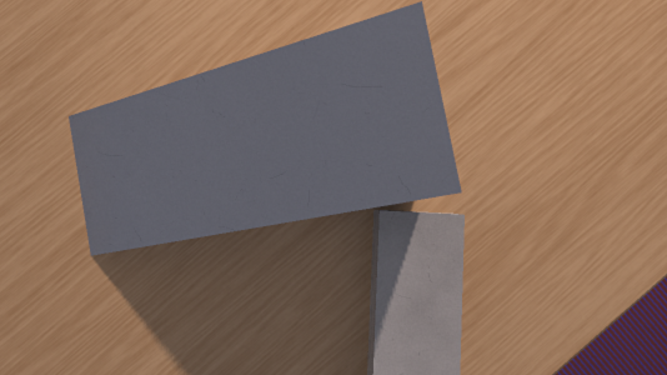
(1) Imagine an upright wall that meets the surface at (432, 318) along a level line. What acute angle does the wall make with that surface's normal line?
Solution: 0°
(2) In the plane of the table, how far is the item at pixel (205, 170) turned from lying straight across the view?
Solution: 11°
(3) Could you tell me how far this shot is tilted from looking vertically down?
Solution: 3°
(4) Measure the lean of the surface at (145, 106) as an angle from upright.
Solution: 63°
